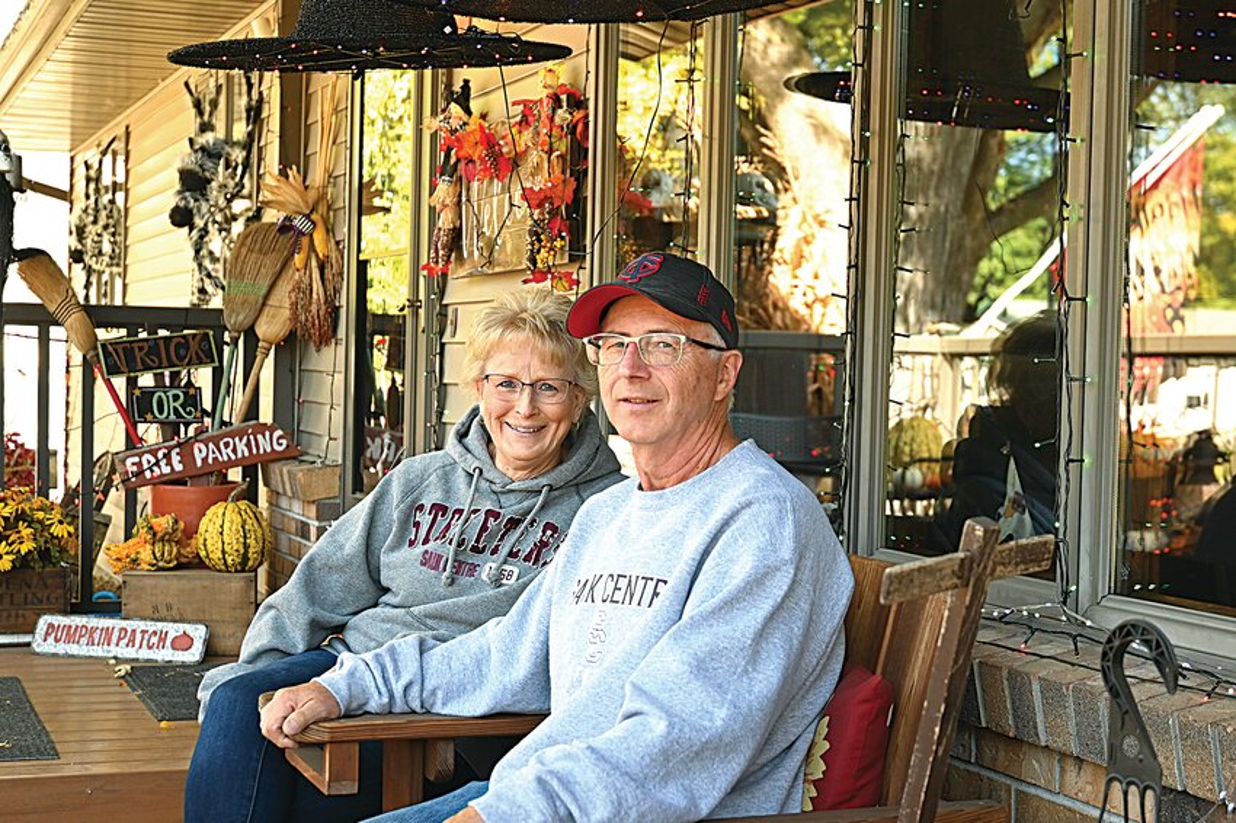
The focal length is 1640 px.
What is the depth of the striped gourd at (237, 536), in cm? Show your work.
Edges: (194, 537), (271, 537)
Actual span ≈ 24.1 cm
Apparent span = 271 - 194 = 77 px
Depth = focal length * actual span / apparent span = 1640 * 24.1 / 77 = 513.3 cm
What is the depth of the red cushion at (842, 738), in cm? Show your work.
Edges: (856, 665), (837, 811)
Actual span ≈ 18.7 cm
Apparent span = sqrt((856 - 837)^2 + (811 - 665)^2) = 147 px
Depth = focal length * actual span / apparent span = 1640 * 18.7 / 147 = 208.6 cm
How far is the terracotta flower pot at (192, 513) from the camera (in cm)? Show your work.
Edges: (150, 492), (236, 489)
Actual span ≈ 28.4 cm
Apparent span = sqrt((236 - 150)^2 + (492 - 489)^2) = 86 px
Depth = focal length * actual span / apparent span = 1640 * 28.4 / 86 = 541.6 cm
